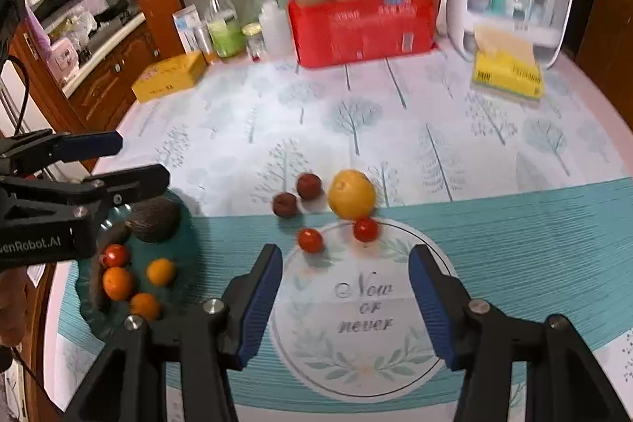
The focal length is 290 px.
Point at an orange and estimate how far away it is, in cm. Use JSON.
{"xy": [115, 281], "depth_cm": 25.1}
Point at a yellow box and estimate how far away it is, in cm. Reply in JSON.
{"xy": [165, 77], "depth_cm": 53.5}
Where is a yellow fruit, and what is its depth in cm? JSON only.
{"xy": [353, 192], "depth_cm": 30.0}
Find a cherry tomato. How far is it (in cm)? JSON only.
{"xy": [308, 238], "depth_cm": 29.7}
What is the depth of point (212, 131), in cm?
45.5
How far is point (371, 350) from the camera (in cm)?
24.0
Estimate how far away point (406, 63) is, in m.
0.533
